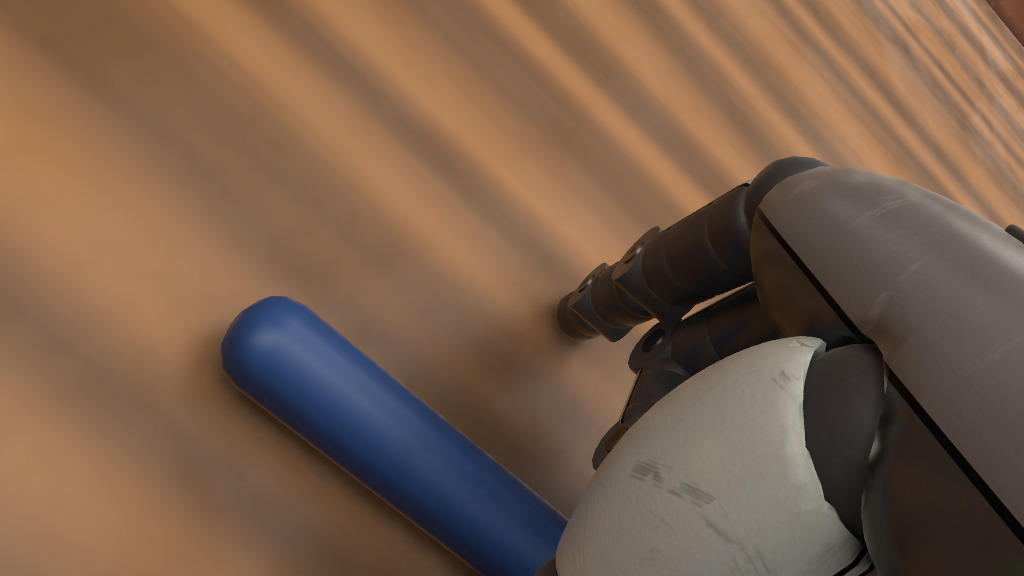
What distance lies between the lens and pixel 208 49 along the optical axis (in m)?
0.16

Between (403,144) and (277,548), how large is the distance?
3.50 inches

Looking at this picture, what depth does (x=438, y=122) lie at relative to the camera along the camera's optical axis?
0.19 m

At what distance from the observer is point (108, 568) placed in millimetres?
113

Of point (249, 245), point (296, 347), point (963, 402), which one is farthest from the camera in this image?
point (249, 245)

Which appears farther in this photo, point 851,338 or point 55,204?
point 55,204

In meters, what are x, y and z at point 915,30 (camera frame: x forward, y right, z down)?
(0.442, 0.215, -0.137)

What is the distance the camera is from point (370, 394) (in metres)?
0.13

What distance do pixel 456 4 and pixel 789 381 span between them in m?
0.16

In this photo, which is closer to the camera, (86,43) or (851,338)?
(851,338)

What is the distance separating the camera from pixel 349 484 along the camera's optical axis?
0.456 feet

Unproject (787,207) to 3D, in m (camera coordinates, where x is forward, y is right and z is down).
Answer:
(0.101, 0.033, -0.010)

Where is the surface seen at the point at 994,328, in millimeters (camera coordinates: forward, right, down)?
(66, 39, 3)

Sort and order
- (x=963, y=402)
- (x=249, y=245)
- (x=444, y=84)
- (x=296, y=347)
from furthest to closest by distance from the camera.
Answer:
(x=444, y=84), (x=249, y=245), (x=296, y=347), (x=963, y=402)

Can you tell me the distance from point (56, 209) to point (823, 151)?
0.857 ft

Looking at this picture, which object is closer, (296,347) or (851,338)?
(851,338)

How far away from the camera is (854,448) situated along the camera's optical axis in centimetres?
7.1

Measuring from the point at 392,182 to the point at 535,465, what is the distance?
0.213ft

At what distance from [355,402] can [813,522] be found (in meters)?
0.08

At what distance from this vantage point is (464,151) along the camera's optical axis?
7.49 inches

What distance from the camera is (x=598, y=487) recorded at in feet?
0.29

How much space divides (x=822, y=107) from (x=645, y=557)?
0.934 feet

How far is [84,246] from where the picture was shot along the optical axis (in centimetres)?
12.9
